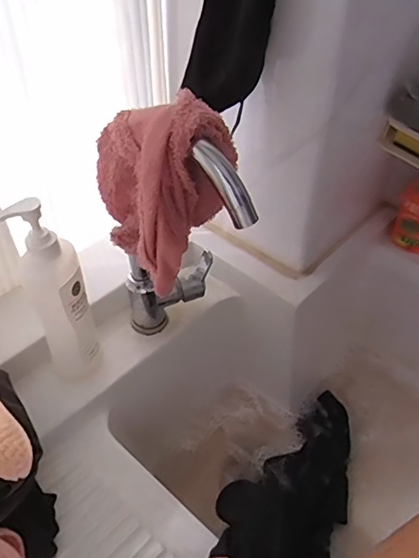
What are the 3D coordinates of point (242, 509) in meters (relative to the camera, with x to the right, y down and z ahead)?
(0.042, 0.289, 0.621)

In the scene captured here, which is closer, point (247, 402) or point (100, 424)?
point (100, 424)

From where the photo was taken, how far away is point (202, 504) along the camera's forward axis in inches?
26.82

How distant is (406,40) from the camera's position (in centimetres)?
85.6

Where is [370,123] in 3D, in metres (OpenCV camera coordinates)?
(0.216, -0.209, 0.648)

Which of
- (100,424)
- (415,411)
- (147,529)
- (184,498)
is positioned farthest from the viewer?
(415,411)

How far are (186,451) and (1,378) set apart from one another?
0.304 m

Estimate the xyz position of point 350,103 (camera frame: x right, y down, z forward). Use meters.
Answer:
(0.184, -0.228, 0.630)

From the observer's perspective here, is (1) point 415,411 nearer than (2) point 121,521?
No

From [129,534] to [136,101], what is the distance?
1.668 feet

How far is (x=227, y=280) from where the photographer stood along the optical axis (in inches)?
28.39

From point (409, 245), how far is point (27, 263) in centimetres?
54.1

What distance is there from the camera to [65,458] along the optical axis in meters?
0.555

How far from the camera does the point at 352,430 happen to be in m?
0.757

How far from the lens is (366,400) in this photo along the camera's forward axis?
78.0 centimetres

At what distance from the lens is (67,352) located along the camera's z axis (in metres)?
0.587

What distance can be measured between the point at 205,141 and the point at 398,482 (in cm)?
56.3

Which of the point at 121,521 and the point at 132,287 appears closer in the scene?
the point at 121,521

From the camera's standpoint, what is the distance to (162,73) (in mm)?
660

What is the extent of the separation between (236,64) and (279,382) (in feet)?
1.576

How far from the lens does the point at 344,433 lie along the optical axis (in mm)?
724

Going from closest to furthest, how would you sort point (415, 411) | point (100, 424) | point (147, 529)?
point (147, 529), point (100, 424), point (415, 411)

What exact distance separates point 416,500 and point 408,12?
2.480 ft
